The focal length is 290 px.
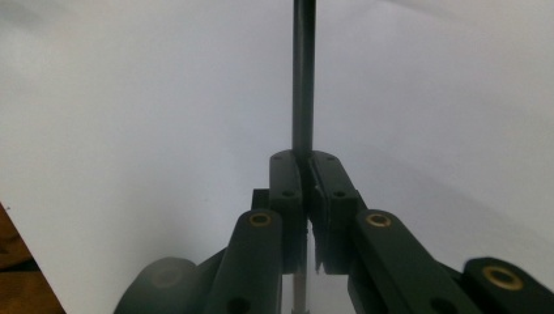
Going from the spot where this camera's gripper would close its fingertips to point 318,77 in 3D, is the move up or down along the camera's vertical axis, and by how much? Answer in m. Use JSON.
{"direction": "up", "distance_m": 0.066}

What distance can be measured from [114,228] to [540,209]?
255 mm

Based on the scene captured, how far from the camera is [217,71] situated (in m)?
0.233

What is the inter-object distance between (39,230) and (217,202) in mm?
129

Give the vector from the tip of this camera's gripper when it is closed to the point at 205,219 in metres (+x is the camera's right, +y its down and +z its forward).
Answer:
(-0.054, 0.034, 0.069)

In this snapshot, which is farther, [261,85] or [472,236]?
[261,85]

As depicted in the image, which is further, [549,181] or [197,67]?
[197,67]

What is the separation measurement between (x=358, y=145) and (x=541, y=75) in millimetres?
130

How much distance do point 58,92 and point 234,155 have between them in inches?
7.22

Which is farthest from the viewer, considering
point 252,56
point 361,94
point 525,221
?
point 252,56

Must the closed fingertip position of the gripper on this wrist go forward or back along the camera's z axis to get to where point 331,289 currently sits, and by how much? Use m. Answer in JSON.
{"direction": "forward", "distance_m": 0.039}

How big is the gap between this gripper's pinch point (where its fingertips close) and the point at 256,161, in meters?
0.084

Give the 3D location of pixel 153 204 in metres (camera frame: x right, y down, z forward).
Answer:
(-0.083, 0.033, 0.192)

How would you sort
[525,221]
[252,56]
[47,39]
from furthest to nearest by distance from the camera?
[47,39], [252,56], [525,221]

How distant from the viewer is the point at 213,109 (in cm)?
21.8

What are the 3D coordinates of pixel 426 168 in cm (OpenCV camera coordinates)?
(9.2, 0.7, 17.3)

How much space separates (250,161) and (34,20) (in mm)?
305

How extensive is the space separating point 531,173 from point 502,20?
0.403 ft

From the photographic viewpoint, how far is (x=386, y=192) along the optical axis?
17.1 centimetres

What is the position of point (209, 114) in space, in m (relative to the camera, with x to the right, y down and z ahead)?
(-0.051, -0.032, 0.216)

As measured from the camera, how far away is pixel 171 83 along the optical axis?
236 mm

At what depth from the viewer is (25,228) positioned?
0.650ft

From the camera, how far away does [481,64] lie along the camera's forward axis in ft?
0.646

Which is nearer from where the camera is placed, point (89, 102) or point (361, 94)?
point (361, 94)

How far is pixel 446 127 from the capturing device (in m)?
0.182

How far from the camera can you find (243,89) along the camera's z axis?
22.1 cm

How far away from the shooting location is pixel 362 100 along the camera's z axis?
20.0cm
